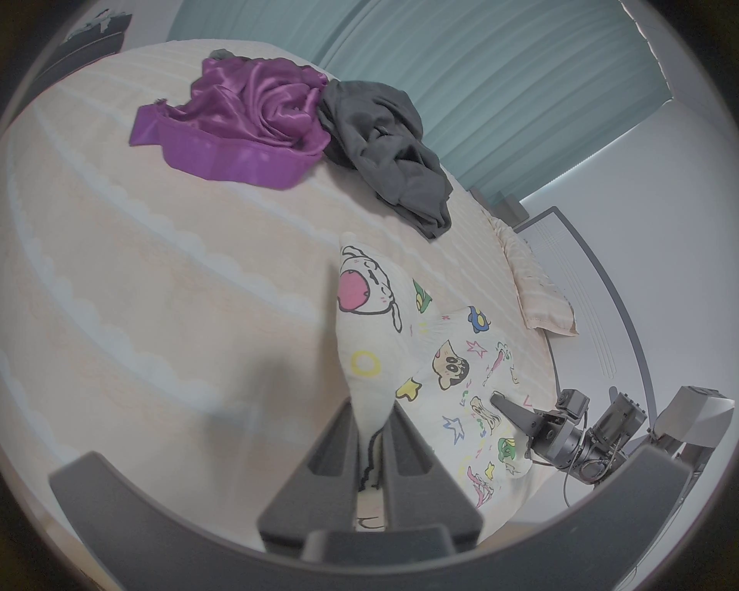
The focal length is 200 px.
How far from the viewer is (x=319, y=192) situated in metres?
0.208

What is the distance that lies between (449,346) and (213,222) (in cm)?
20.9

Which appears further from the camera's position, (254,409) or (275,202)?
(275,202)

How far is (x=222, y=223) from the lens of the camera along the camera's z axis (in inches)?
4.91

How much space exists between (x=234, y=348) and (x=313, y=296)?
2.65 inches

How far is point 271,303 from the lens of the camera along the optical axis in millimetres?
127

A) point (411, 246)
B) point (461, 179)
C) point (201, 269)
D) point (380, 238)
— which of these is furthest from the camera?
point (461, 179)

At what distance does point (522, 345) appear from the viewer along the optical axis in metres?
0.472

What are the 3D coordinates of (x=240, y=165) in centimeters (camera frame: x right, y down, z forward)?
(-11.2, -11.4, 13.6)

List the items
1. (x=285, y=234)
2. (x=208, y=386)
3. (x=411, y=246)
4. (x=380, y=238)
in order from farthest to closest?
(x=411, y=246) > (x=380, y=238) > (x=285, y=234) > (x=208, y=386)

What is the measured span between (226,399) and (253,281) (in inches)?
3.02

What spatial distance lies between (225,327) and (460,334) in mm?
179

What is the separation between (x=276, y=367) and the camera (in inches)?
4.40

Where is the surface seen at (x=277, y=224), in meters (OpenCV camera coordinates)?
(-0.078, -0.062, 0.157)

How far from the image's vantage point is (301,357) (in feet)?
0.408

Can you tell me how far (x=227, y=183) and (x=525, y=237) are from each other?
1.582m

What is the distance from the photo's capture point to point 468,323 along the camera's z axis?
18.4 cm

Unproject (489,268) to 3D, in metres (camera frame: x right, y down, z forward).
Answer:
(0.350, -0.080, 0.525)

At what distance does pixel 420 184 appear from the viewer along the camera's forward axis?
257mm

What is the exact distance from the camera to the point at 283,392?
10.8 centimetres

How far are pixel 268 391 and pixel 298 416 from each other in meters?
0.024

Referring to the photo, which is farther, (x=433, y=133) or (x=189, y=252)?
(x=433, y=133)

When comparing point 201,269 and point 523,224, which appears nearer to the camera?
point 201,269
